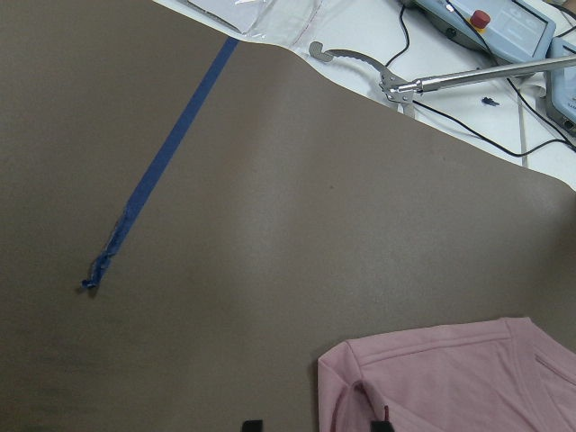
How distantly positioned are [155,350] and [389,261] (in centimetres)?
17.0

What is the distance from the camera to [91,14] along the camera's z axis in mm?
334

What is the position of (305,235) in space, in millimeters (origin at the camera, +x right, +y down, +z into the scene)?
(12, 12, 293)

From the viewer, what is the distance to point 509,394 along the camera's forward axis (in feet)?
0.919

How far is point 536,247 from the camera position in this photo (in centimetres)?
35.9

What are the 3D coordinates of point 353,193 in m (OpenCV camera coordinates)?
(0.050, -0.019, 0.325)

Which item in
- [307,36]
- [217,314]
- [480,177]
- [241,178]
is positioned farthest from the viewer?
[307,36]

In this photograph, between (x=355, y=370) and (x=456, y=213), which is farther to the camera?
(x=456, y=213)

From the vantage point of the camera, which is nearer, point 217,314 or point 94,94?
point 217,314

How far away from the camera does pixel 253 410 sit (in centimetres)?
22.8

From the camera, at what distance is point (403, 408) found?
0.829 ft

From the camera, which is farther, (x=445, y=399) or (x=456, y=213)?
(x=456, y=213)

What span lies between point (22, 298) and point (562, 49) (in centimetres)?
87.1

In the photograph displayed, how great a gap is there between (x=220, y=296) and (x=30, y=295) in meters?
0.101

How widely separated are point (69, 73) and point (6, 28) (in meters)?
0.059

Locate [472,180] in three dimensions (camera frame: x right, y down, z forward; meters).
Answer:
(0.164, -0.034, 0.375)

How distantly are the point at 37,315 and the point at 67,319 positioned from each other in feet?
0.049

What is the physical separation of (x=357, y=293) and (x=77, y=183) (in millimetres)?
194

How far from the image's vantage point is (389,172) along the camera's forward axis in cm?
34.8

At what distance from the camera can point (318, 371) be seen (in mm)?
249

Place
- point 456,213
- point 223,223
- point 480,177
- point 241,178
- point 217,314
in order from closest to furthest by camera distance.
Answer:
point 217,314 → point 223,223 → point 241,178 → point 456,213 → point 480,177

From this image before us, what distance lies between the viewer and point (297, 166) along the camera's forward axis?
32.1 cm

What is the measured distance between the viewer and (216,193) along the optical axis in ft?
0.943
